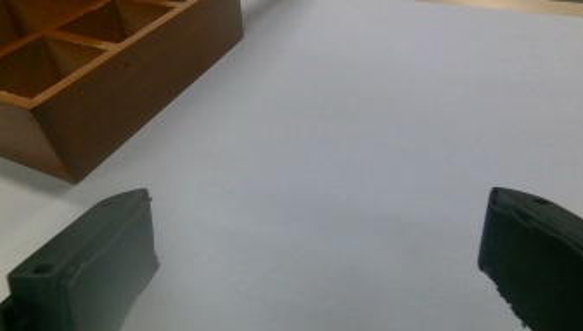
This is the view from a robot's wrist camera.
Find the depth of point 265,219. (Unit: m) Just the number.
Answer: 0.182
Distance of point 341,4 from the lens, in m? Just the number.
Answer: 0.378
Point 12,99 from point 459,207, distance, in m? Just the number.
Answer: 0.219
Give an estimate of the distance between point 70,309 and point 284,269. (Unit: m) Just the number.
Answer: 0.111
